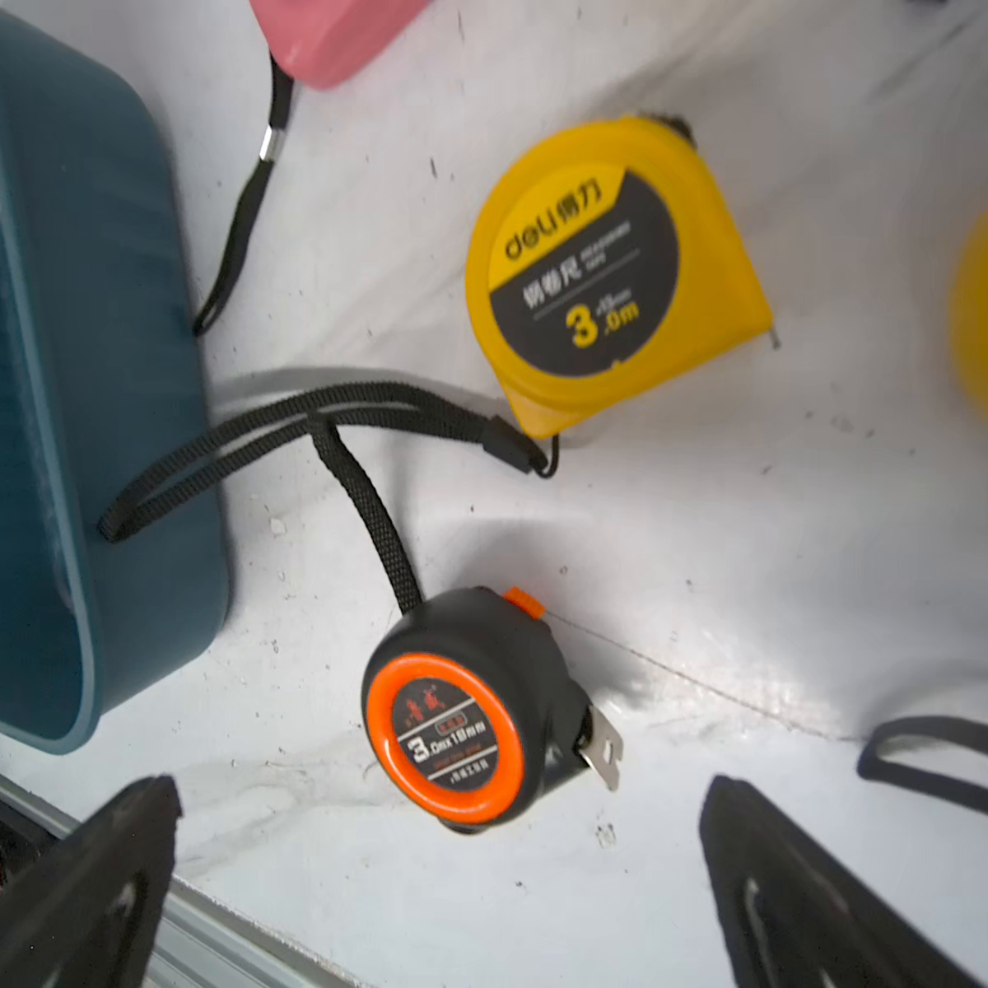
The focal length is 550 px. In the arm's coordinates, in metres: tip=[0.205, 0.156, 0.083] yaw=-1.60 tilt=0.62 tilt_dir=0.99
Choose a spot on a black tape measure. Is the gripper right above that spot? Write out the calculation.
Black tape measure: at (486, 725)
Where the gripper would land: (525, 712)
Gap right in the picture ≈ -0.009 m
Gap up in the picture ≈ -0.005 m
Picture right, in the arm's axes = (cos(yaw), sin(yaw)) = (cos(-1.60), sin(-1.60)) = (-0.029, -1.000)
Picture up, in the arm's axes = (-sin(yaw), cos(yaw)) = (1.000, -0.029)
Move = gap right × picture right + gap up × picture up = -0.009 × (-0.029, -1.000) + (-0.005) × (1.000, -0.029) = (-0.005, 0.009) m
Target = tip + move = (0.205, 0.156) + (-0.005, 0.009) = (0.200, 0.165) m
Length of the move = √((-0.005)² + 0.009²) = 0.010 m
Lined up (within 0.02 m)? 0.010 < 0.02, so yes
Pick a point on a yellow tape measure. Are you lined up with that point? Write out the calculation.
Yellow tape measure: at (612, 282)
Where the gripper would land: (525, 712)
Gap right in the picture ≈ 0.011 m
Gap up in the picture ≈ 0.087 m
Picture right, in the arm's axes = (cos(yaw), sin(yaw)) = (cos(-1.60), sin(-1.60)) = (-0.029, -1.000)
Picture up, in the arm's axes = (-sin(yaw), cos(yaw)) = (1.000, -0.029)
Move = gap right × picture right + gap up × picture up = 0.011 × (-0.029, -1.000) + 0.087 × (1.000, -0.029) = (0.087, -0.014) m
Target = tip + move = (0.205, 0.156) + (0.087, -0.014) = (0.292, 0.142) m
Length of the move = √(0.087² + (-0.014)²) = 0.088 m
Lined up (within 0.02 m)? 0.088 ≥ 0.02, so no
